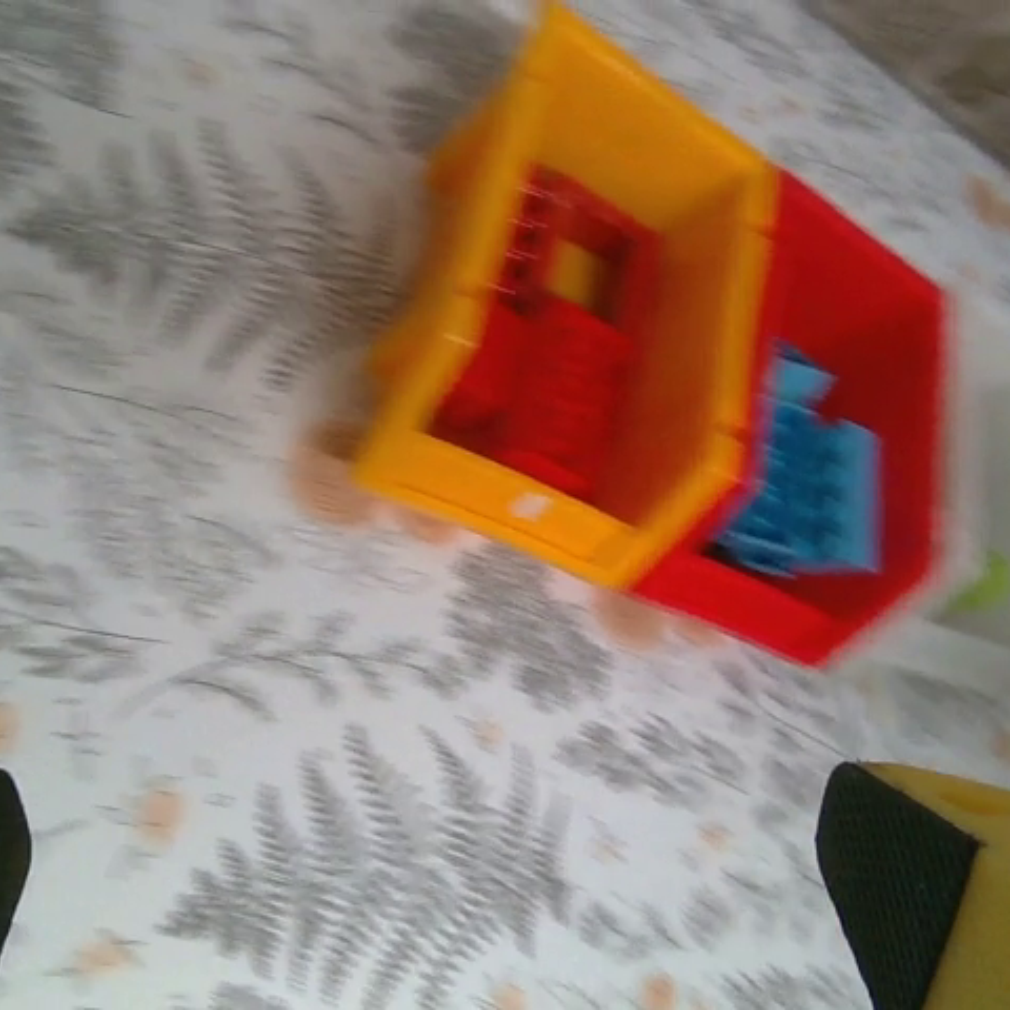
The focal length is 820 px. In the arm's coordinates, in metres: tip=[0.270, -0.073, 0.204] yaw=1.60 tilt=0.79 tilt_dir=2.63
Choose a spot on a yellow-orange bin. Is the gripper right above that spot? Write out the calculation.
Yellow-orange bin: pixel (577, 110)
Where the gripper would land: (139, 725)
Gap right in the image ≈ 0.139 m
Gap up in the image ≈ 0.225 m
Image right, in the arm's axes = (cos(yaw), sin(yaw)) = (cos(1.60), sin(1.60)) = (-0.029, 1.000)
Image up, in the arm's axes = (-sin(yaw), cos(yaw)) = (-1.000, -0.029)
Move = gap right × image right + gap up × image up = 0.139 × (-0.029, 1.000) + 0.225 × (-1.000, -0.029) = (-0.229, 0.132) m
Target = tip + move = (0.270, -0.073) + (-0.229, 0.132) = (0.041, 0.059) m
Distance to move = √((-0.229)² + 0.132²) = 0.264 m
Lined up (within 0.02 m)? 0.264 ≥ 0.02, so no
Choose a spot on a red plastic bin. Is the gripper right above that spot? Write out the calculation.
Red plastic bin: pixel (844, 299)
Where the gripper would land: (139, 725)
Gap right in the image ≈ 0.302 m
Gap up in the image ≈ 0.184 m
Image right, in the arm's axes = (cos(yaw), sin(yaw)) = (cos(1.60), sin(1.60)) = (-0.029, 1.000)
Image up, in the arm's axes = (-sin(yaw), cos(yaw)) = (-1.000, -0.029)
Move = gap right × image right + gap up × image up = 0.302 × (-0.029, 1.000) + 0.184 × (-1.000, -0.029) = (-0.193, 0.297) m
Target = tip + move = (0.270, -0.073) + (-0.193, 0.297) = (0.077, 0.224) m
Distance to move = √((-0.193)² + 0.297²) = 0.354 m
Lined up (within 0.02 m)? 0.354 ≥ 0.02, so no
